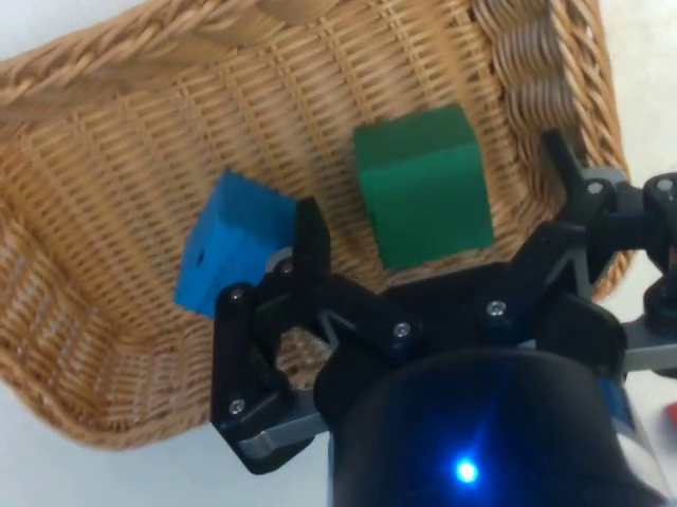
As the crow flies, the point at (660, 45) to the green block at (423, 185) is 13.7 cm.
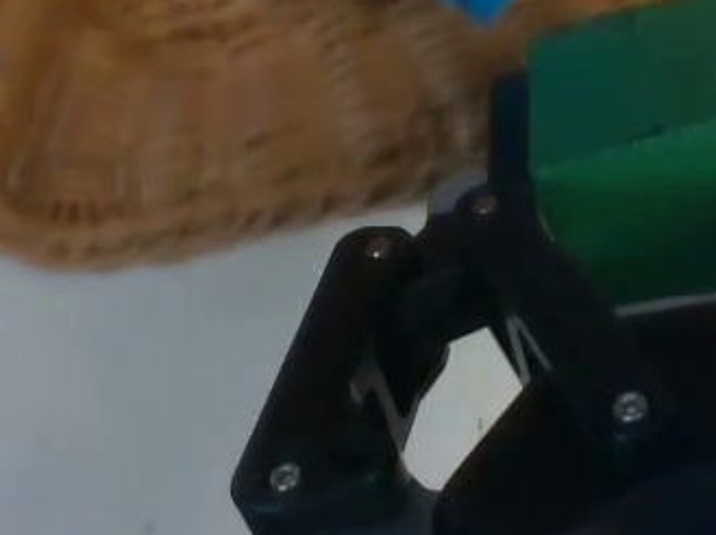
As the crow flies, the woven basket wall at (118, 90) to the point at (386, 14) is 6.8 cm.
